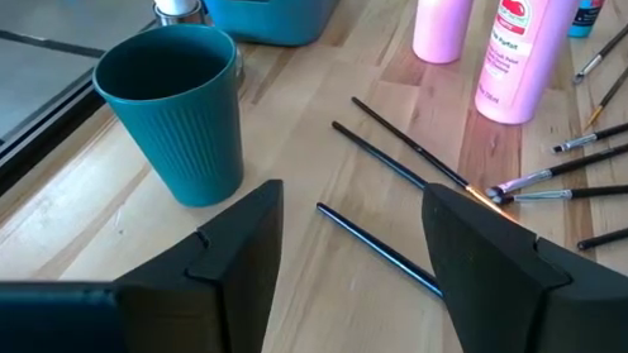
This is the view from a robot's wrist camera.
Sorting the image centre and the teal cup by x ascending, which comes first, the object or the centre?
the object
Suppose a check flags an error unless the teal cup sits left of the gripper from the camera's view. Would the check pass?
yes
